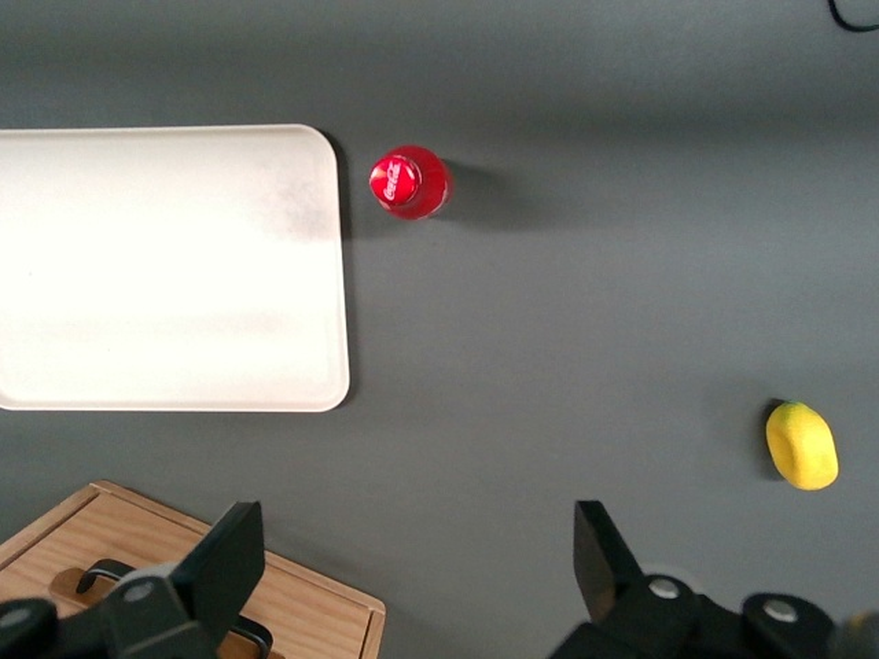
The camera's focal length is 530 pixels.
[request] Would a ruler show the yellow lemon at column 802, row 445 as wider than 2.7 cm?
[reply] Yes
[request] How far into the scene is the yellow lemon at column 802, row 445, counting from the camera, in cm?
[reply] It's about 46.3 cm away.
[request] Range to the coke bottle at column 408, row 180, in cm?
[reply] Looks like 29.8 cm.
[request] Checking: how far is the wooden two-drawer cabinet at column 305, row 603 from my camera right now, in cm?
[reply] About 51.7 cm from the camera.
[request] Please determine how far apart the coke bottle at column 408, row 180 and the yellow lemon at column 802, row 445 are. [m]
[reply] Somewhere around 0.418 m.
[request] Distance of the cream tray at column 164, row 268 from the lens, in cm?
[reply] It's roughly 48.9 cm from the lens.
